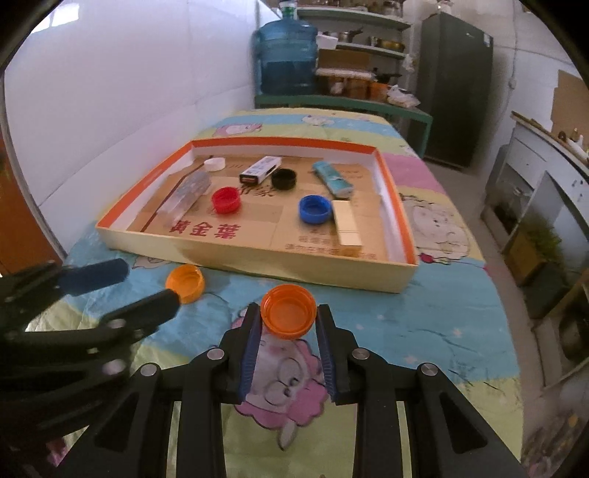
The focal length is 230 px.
1. Under 20 cm from the camera, point (203,130)? Answer yes or no.
No
2. 9 cm — is the dark orange bottle cap at (288,311) closer than that to the camera? Answer yes or no.
No
3. Under 45 cm from the camera, the gold box at (346,224)? Answer yes or no.
Yes
